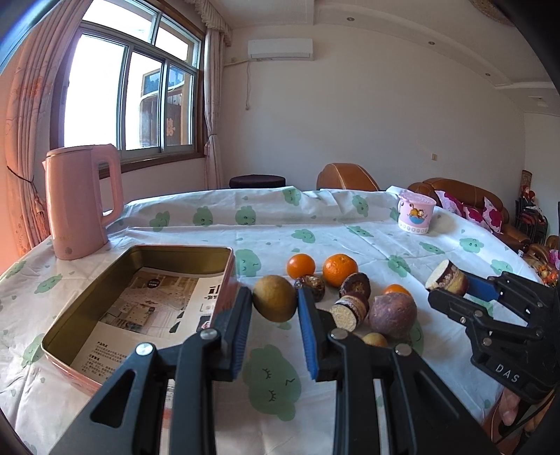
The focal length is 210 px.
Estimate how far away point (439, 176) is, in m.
2.187
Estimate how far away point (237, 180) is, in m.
2.129
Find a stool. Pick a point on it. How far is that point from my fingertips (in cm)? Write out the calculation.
Where the fingertips would meet: at (273, 295), depth ≈ 13.1 cm
Stool: at (255, 180), depth ≈ 210.2 cm
Forward = object depth - fingertip depth = 210.2 - 13.1 = 197.1 cm
Right of the fingertips ≈ -18.5 cm
Down from the fingertips ≈ -62.8 cm
Total distance = sqrt(forward^2 + right^2 + down^2) = sqrt(197.1^2 + (-18.5)^2 + (-62.8)^2) = 207.7 cm
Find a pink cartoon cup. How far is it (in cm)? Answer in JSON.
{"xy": [415, 207], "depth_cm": 41.3}
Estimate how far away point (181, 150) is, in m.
1.877
